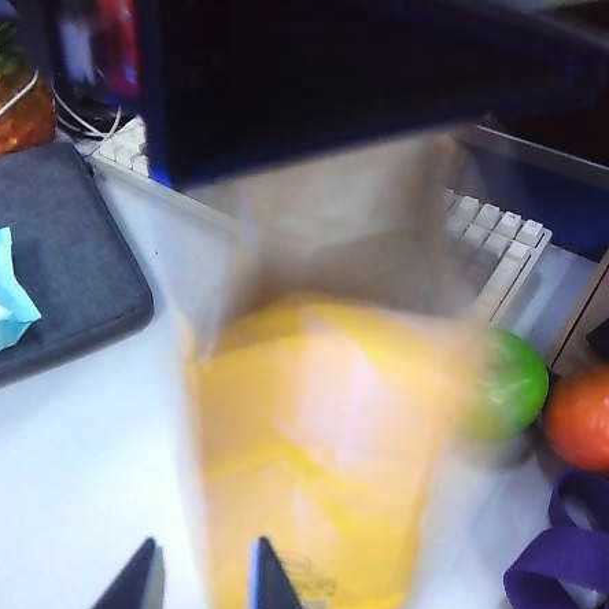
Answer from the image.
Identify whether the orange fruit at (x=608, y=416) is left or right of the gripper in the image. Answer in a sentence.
The orange fruit at (x=608, y=416) is positioned to the gripper's right.
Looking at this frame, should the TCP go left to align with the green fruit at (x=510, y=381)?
no
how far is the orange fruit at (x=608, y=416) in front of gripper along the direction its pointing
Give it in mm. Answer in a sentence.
In the pointing direction, the distance still to close between the jaws and the orange fruit at (x=608, y=416) is 248 mm.
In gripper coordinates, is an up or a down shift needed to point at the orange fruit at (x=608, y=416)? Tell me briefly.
You'd move down.
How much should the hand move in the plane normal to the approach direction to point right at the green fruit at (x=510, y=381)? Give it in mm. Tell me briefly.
Shift 171 mm to the right and 187 mm down.
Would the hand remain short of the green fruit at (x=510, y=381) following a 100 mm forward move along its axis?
yes
